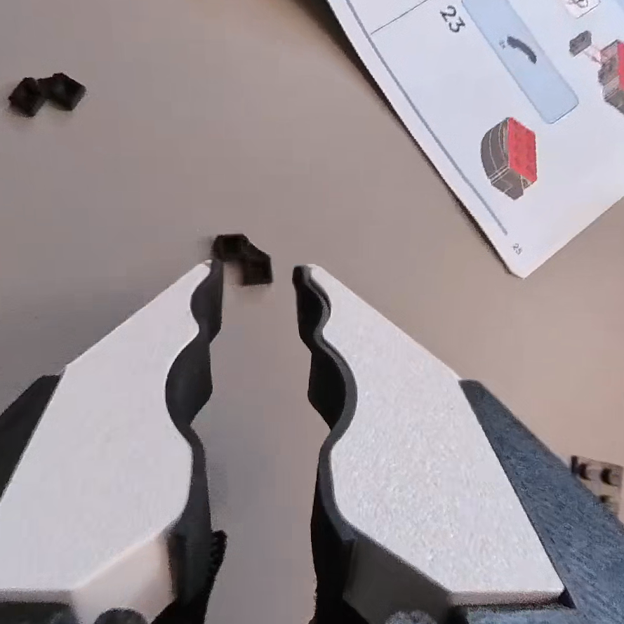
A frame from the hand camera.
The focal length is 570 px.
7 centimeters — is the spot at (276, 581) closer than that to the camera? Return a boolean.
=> False
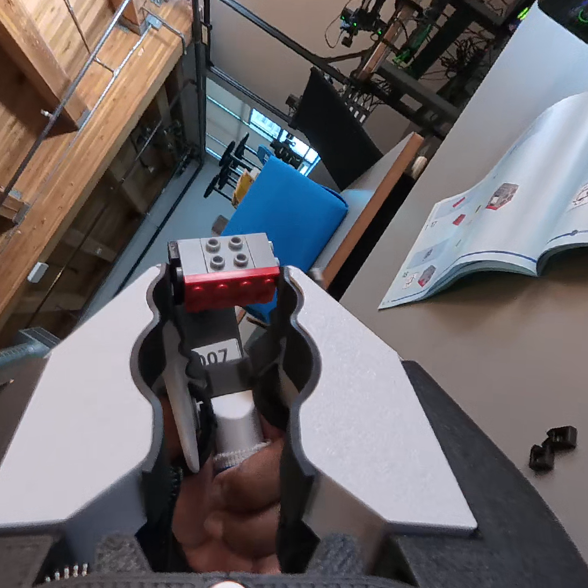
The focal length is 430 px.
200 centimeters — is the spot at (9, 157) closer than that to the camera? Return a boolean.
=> False
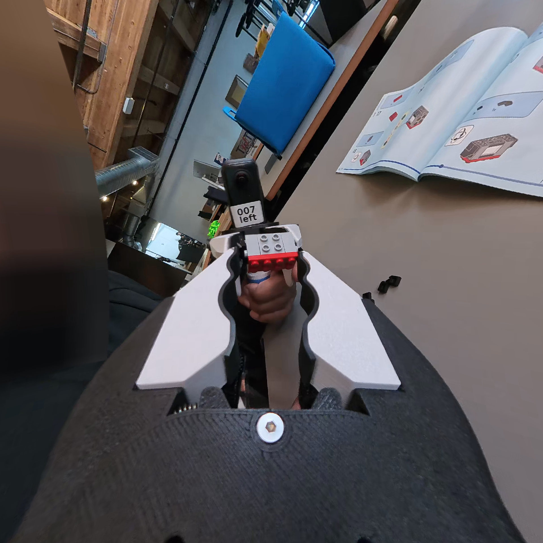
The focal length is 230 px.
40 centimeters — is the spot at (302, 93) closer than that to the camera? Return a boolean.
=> False
